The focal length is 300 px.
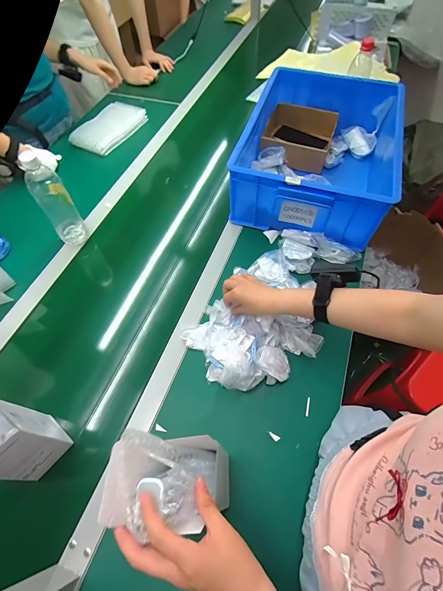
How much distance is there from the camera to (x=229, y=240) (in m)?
0.767

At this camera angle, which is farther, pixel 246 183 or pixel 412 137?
pixel 412 137

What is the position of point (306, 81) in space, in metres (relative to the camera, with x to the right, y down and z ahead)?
(0.231, -0.582, 0.821)

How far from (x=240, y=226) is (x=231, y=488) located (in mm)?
555

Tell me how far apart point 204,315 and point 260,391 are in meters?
0.188

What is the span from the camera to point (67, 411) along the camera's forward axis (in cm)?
90.9

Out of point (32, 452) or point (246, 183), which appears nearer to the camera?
point (32, 452)

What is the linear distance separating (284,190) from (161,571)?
608mm

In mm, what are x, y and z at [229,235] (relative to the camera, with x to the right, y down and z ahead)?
(20, -153, 768)

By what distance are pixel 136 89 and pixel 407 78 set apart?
1.222 meters

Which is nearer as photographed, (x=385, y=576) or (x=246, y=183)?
(x=385, y=576)

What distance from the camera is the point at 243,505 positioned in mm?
455

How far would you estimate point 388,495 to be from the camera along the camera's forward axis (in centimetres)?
24.7

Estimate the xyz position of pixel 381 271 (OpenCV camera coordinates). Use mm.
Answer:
(728, -109, 1377)

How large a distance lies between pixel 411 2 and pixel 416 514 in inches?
67.95

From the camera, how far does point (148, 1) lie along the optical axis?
1.848 meters

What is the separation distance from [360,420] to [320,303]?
0.586ft

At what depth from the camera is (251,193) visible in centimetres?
67.0

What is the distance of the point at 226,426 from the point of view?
20.32 inches

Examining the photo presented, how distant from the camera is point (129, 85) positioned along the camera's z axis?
111.4 cm

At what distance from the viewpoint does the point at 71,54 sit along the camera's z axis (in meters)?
0.940

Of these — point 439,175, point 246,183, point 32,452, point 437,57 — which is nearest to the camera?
point 32,452

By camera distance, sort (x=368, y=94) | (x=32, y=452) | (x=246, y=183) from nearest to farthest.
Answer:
(x=32, y=452) → (x=246, y=183) → (x=368, y=94)
